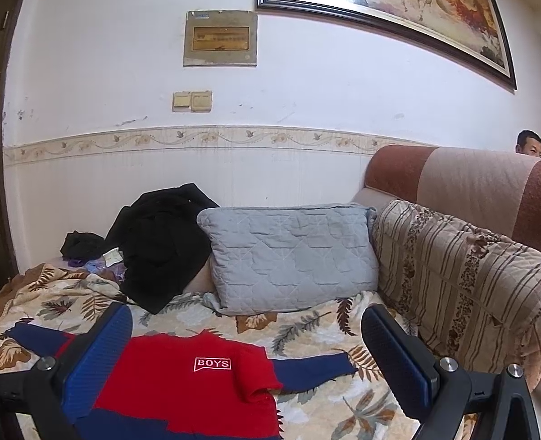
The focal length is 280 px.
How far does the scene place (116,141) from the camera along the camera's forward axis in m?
1.047

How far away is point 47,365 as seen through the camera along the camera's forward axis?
0.057 m

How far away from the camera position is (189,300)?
83.9 cm

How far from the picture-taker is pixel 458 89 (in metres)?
1.219

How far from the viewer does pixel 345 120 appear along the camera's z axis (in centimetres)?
118.1

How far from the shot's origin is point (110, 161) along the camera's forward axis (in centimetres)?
106.3

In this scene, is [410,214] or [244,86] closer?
[410,214]

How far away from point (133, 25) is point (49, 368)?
138.8cm

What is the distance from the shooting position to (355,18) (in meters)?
1.037

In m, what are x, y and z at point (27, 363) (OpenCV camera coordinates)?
(-0.570, 0.347, 0.398)

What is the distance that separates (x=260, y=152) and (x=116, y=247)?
719 mm

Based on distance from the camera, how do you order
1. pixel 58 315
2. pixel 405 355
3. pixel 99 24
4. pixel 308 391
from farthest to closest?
1. pixel 99 24
2. pixel 58 315
3. pixel 308 391
4. pixel 405 355

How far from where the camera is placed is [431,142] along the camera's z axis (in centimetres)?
127.1

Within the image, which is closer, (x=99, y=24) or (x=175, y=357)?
(x=175, y=357)

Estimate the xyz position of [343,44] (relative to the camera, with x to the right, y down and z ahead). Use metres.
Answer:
(0.361, -0.821, 1.089)

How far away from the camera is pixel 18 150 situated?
3.109ft

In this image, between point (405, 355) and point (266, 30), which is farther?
point (266, 30)

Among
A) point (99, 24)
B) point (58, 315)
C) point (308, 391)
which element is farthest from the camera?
point (99, 24)

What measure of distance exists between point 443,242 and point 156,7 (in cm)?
143.3

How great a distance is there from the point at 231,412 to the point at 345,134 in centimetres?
115.0

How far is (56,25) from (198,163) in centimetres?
111.7

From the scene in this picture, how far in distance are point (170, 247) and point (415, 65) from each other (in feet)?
4.818

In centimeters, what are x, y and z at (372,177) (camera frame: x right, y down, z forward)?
(46.2, -18.9, 118.5)
